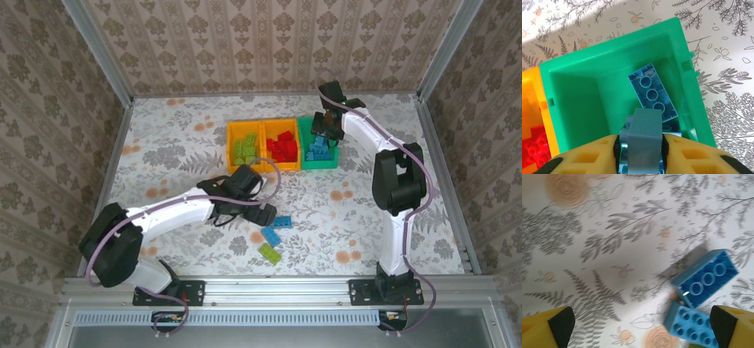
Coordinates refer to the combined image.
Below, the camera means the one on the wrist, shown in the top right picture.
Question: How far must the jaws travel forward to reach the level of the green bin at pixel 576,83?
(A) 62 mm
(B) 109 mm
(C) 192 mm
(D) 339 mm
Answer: A

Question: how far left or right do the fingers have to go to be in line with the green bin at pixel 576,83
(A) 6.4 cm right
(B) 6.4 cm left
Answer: B

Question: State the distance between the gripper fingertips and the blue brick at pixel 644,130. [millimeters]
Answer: 18 mm

